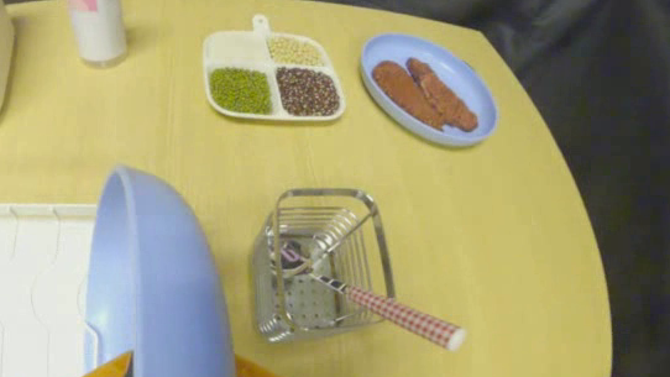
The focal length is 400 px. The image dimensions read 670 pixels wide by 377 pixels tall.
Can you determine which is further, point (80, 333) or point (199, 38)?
point (199, 38)

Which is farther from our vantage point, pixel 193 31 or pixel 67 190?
pixel 193 31

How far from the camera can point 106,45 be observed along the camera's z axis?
1.291 feet

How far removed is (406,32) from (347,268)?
0.522m

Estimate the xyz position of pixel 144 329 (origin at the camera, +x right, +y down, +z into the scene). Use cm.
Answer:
(-4.4, 4.0, 8.5)

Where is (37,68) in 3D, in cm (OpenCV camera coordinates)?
(-35.4, -18.3, 38.4)

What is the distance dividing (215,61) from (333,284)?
0.335m

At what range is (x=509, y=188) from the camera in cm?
52.6

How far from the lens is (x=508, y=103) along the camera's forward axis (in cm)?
65.6

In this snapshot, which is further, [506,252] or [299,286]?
[506,252]

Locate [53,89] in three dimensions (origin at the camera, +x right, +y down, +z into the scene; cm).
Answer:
(-31.5, -14.0, 37.4)

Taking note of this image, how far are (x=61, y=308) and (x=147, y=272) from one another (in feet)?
0.774

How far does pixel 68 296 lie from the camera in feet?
0.844

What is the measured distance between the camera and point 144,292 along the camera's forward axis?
9.2 cm

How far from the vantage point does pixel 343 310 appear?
0.334m

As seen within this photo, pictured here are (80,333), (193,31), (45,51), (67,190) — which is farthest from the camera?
(193,31)

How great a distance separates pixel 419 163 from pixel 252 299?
0.273 metres

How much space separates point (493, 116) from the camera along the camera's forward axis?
1.800 ft

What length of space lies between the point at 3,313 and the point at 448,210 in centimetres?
45.9

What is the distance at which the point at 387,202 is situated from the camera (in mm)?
432

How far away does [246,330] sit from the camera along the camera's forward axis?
0.306 meters

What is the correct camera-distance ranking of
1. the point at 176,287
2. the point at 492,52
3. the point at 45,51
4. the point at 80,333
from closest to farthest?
the point at 176,287
the point at 80,333
the point at 45,51
the point at 492,52

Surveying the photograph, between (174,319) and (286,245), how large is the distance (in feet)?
0.806
